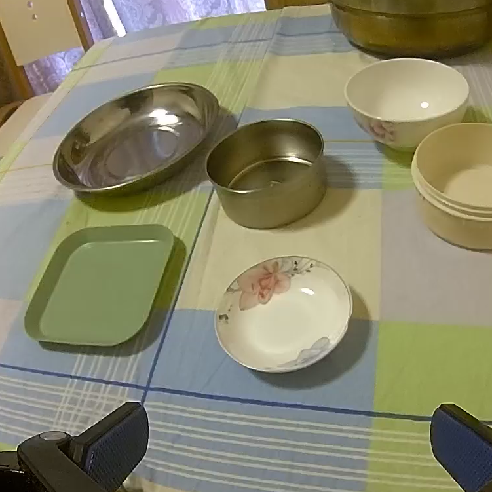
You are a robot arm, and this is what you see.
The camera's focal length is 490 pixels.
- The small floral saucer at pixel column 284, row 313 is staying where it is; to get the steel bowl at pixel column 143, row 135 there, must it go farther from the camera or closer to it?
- closer
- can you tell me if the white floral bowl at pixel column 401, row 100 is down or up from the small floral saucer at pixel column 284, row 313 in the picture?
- up
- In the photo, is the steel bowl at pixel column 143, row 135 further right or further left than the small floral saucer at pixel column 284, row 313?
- left
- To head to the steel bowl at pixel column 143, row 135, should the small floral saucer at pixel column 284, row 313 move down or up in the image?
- up
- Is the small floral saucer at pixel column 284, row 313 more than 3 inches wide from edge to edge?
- yes
